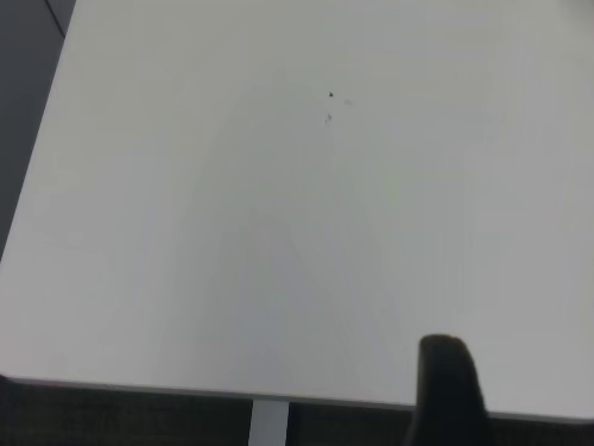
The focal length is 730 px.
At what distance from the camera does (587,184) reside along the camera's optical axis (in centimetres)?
51.6

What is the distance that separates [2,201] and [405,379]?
2.547 feet

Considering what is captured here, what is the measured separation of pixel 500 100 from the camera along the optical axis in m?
0.552

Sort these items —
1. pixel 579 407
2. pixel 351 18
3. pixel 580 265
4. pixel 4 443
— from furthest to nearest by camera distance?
pixel 4 443 > pixel 351 18 > pixel 580 265 > pixel 579 407

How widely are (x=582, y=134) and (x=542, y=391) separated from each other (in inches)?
7.85

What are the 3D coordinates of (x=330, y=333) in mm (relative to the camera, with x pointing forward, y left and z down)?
(475, -22, 72)

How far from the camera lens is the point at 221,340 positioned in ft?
1.560

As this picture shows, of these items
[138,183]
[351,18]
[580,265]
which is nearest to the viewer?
[580,265]

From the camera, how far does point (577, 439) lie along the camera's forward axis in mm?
1179

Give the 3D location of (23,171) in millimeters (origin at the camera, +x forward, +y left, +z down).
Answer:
(1102, 402, -75)

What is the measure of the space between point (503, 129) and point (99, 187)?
29.9cm

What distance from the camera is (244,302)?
0.487m

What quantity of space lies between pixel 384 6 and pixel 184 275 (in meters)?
0.278

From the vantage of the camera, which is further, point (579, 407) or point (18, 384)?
point (18, 384)

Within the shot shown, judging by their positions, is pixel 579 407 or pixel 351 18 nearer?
pixel 579 407

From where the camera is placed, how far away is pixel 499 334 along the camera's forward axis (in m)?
0.469

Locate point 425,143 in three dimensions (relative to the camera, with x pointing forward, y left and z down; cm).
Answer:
(53.7, -9.6, -5.9)

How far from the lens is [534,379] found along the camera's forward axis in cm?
45.5

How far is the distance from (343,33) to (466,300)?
24.1 centimetres

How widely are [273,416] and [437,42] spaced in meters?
0.785

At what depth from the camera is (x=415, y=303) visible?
0.481m

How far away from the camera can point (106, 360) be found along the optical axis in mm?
473
